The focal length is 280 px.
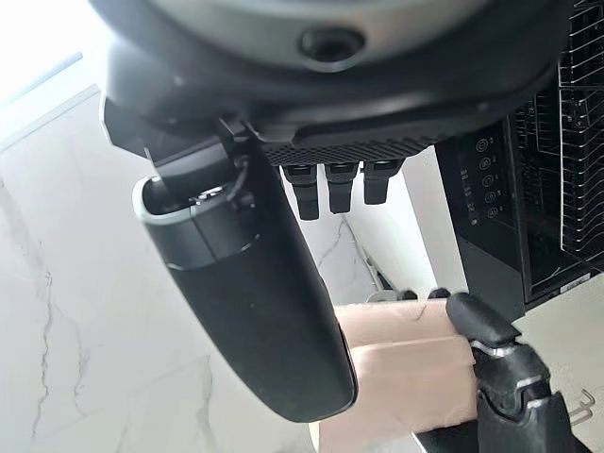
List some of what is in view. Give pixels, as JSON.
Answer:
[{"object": "mug", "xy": [396, 371]}]

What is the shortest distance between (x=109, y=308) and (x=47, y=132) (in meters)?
0.483

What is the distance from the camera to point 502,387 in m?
0.152

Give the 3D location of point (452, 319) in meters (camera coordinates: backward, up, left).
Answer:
(-0.182, -0.053, -0.096)

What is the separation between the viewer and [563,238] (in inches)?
16.76

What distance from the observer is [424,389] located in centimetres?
17.4

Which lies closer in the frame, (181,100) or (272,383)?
(181,100)

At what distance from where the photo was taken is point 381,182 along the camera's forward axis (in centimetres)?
15.3

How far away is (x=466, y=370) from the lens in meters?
0.171

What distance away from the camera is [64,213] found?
716 mm

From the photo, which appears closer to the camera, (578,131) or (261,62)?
(261,62)

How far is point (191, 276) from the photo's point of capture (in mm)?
62

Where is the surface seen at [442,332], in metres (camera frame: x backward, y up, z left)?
(-0.181, -0.061, -0.089)

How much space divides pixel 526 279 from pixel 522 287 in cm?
1.4

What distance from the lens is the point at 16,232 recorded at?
71.2 centimetres

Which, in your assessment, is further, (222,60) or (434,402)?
(434,402)

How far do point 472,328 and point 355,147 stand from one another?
5.87 inches

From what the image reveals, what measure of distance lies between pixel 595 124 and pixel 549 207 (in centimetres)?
11.3
